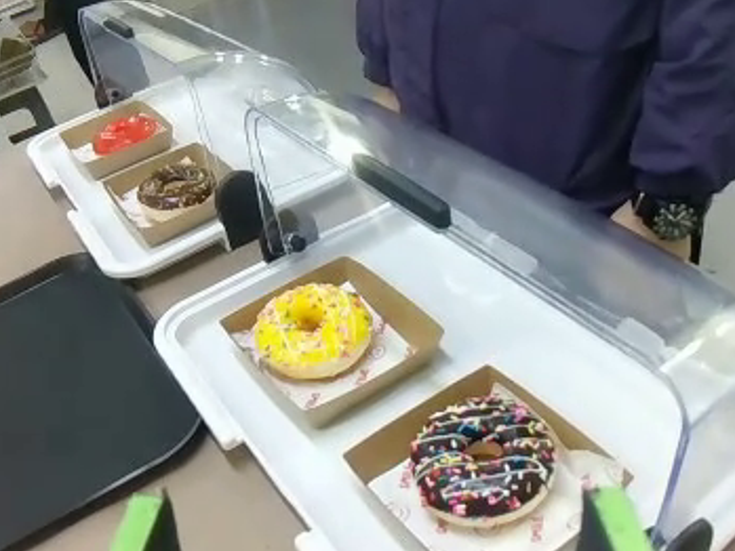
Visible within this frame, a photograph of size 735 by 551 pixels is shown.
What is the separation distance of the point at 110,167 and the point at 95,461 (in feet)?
1.564

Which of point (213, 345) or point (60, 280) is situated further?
point (60, 280)

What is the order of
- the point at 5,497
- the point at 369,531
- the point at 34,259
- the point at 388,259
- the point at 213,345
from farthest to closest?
the point at 34,259, the point at 388,259, the point at 213,345, the point at 5,497, the point at 369,531

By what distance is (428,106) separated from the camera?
2.491 ft

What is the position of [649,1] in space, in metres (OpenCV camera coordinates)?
(0.228, -0.220, 0.555)

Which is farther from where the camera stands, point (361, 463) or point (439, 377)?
point (439, 377)

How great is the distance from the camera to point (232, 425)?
53.5cm

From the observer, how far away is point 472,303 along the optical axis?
2.090 ft

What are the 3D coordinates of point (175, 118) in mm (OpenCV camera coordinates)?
(-261, -214, 1000)

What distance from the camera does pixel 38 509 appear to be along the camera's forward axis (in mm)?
520

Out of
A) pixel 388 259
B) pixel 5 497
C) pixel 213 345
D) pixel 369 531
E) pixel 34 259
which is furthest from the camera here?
pixel 34 259

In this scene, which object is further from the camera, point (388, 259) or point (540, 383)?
point (388, 259)

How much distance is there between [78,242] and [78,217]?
2.8 cm

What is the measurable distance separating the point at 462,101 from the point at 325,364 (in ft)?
1.006

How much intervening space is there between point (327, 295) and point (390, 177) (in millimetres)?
197

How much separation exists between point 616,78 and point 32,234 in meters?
0.663

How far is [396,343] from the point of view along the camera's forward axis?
60.0cm

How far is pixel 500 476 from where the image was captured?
0.448 m

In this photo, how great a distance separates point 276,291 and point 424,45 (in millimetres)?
288

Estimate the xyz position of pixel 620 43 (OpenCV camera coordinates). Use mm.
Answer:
(207, -190, 578)

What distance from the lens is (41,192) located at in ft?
3.039

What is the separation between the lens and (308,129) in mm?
537

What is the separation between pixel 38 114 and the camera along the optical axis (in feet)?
8.786
